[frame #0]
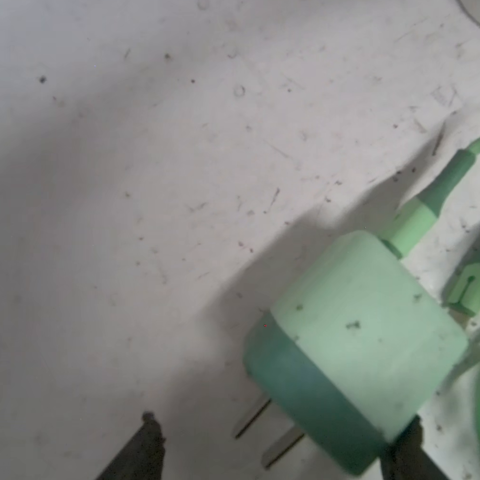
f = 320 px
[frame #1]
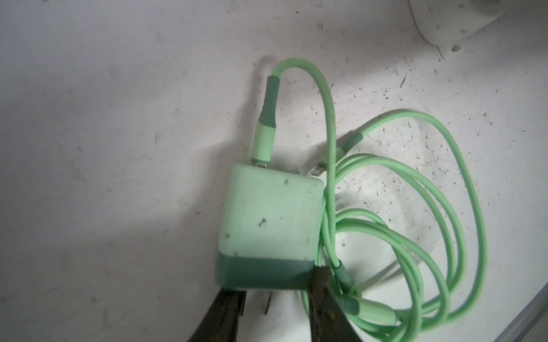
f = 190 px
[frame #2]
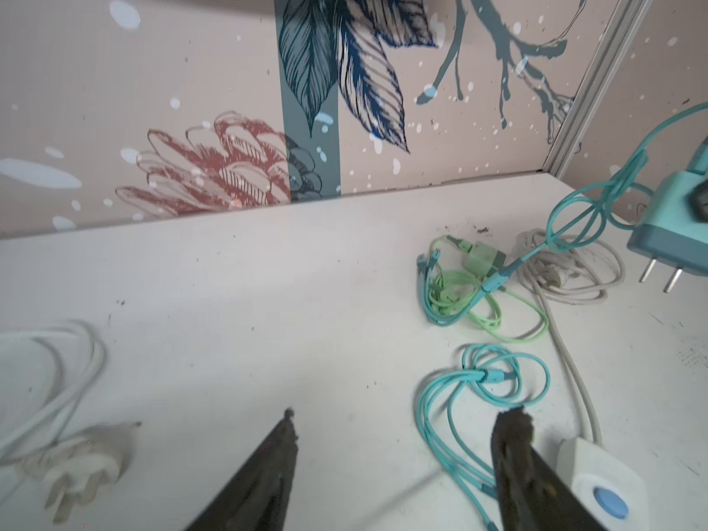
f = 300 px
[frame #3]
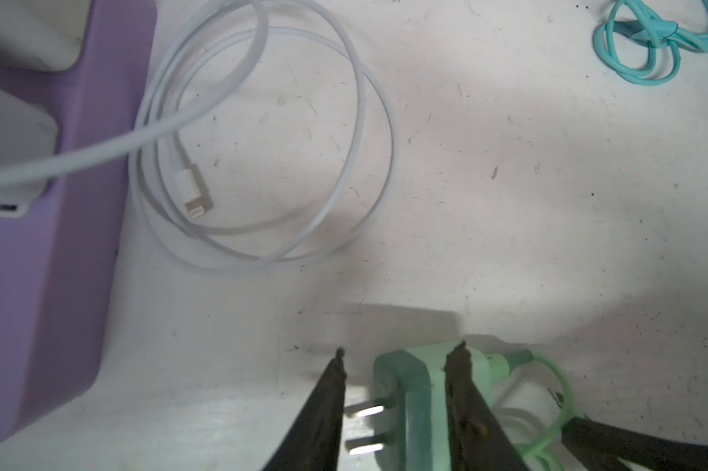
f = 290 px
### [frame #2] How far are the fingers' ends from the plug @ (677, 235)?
18.6 cm

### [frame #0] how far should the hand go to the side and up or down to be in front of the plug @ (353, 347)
right by 2.1 cm, up by 3.5 cm

